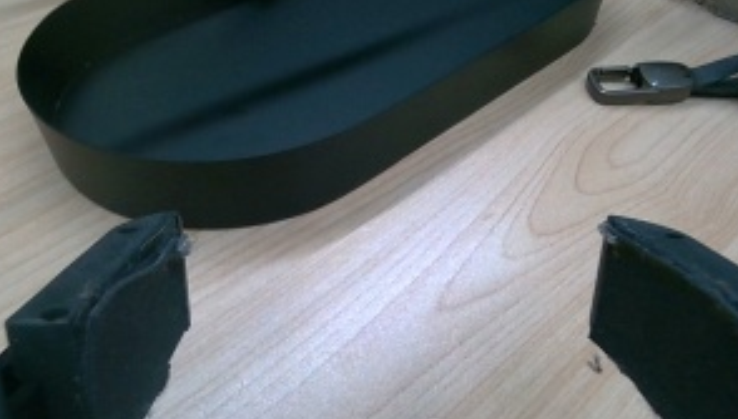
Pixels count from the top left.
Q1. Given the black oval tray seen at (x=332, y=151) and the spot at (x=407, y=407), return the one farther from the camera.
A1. the black oval tray seen at (x=332, y=151)

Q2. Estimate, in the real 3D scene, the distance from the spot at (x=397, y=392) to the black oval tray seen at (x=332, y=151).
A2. around 7.7 cm

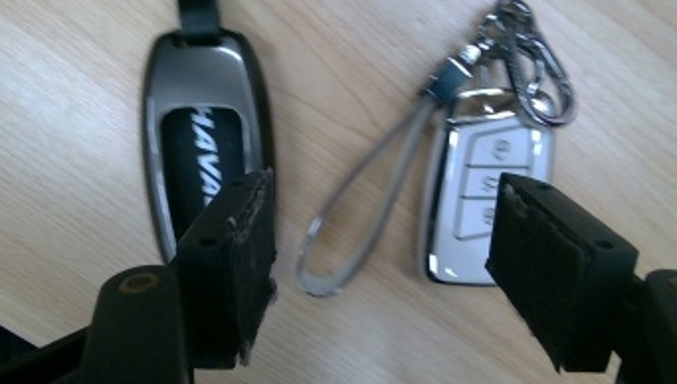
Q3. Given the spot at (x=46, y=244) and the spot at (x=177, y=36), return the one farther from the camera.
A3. the spot at (x=46, y=244)

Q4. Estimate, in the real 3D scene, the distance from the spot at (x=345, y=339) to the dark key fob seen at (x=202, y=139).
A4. around 8.9 cm

